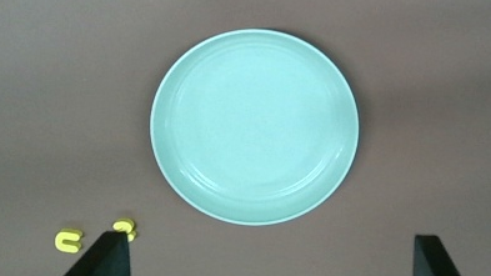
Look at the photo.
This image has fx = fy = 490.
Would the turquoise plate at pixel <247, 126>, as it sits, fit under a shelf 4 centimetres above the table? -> Yes
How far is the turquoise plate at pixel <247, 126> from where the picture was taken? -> 48.2 centimetres
